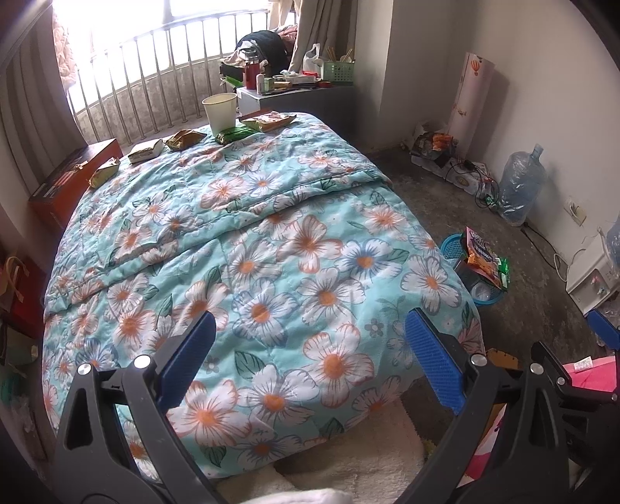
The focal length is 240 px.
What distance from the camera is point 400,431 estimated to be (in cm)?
19.9

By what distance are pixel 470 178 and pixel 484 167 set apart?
8.72 inches

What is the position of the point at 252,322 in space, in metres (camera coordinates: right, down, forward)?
(-0.056, 0.071, 0.211)

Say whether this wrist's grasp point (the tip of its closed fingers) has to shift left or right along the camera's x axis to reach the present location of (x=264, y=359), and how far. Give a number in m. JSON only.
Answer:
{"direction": "left", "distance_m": 0.041}

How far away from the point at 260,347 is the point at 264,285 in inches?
2.58

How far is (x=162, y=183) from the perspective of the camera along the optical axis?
33.2cm

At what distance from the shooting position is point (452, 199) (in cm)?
111.7

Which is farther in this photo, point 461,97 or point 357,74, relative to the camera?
point 357,74

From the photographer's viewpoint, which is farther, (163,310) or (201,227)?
(201,227)

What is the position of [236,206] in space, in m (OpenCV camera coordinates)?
(-0.097, -0.052, 0.297)

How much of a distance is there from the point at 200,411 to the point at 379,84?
1473 mm

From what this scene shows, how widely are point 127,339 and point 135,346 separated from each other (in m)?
0.016

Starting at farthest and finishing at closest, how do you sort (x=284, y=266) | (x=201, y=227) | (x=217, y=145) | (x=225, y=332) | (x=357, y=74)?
(x=357, y=74) > (x=217, y=145) > (x=201, y=227) > (x=284, y=266) > (x=225, y=332)

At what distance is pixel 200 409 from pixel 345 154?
404 mm

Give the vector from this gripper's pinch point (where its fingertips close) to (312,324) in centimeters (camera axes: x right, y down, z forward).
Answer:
(0.0, 3.7, 8.0)

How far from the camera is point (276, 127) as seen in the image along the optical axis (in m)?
0.450

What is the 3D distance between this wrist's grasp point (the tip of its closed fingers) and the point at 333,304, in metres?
0.096

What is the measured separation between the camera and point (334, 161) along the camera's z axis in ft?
1.184

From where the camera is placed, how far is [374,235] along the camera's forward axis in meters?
0.278

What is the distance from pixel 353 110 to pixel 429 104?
56.8cm

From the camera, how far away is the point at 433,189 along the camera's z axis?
116.4 centimetres

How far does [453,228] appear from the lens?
0.981 meters

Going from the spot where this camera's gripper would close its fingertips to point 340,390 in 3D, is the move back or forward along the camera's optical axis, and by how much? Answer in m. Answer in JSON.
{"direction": "forward", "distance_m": 0.040}

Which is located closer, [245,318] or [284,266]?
[245,318]

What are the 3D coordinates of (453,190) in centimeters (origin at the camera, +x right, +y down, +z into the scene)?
(81.8, -32.3, 117.1)

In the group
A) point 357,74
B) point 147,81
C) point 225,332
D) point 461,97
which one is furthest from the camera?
point 147,81

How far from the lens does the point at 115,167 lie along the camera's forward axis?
0.366 m
